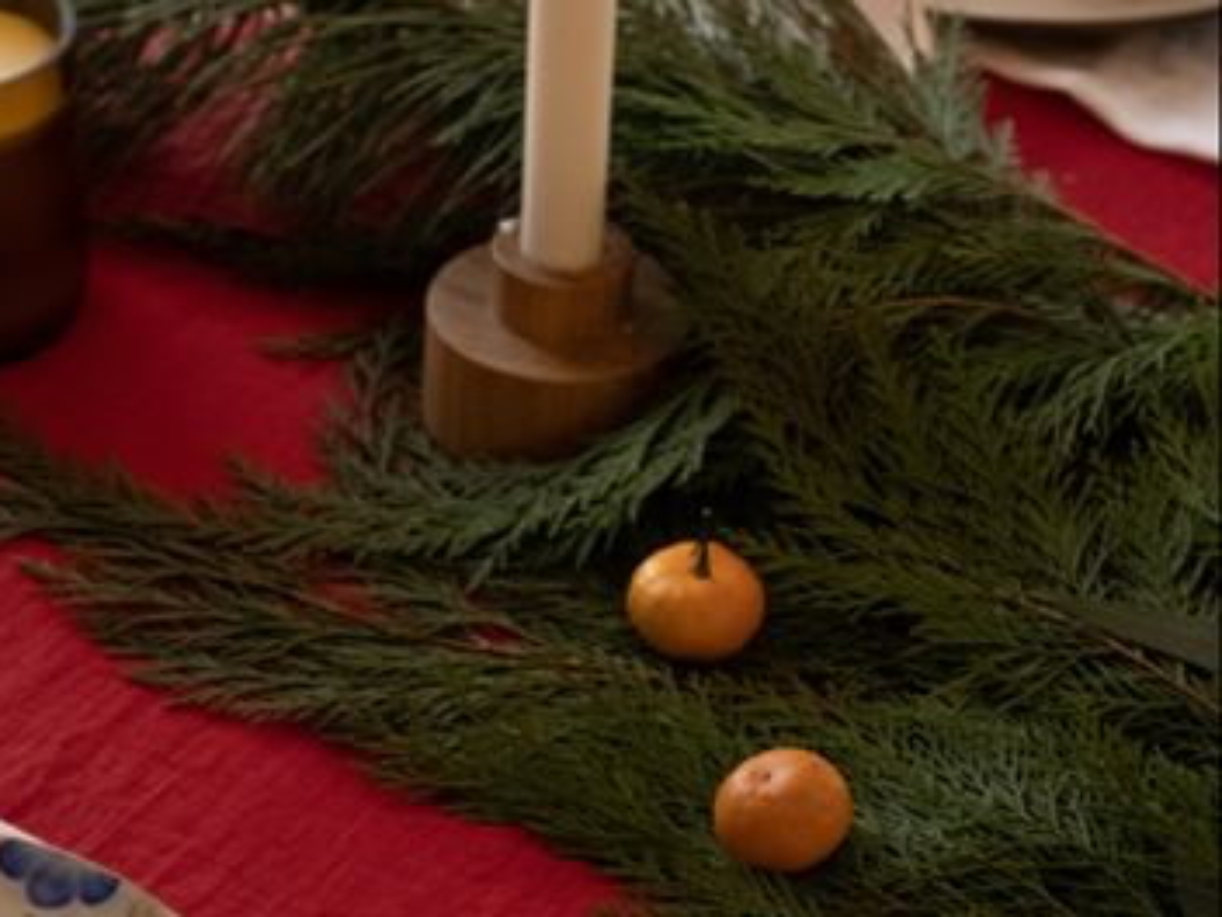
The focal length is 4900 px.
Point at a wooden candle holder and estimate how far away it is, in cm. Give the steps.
Pixel: (543, 349)
Opposite edges: (425, 387), (675, 303)
Span in pixels = sqrt((675 - 425)^2 + (387 - 303)^2) = 264 px
Actual span ≈ 6.8 cm
Distance = focal length * actual span / span in pixels = 4900 * 6.8 / 264 = 126.2 cm
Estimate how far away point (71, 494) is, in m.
1.268
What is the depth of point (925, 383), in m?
1.243
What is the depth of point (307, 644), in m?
1.222
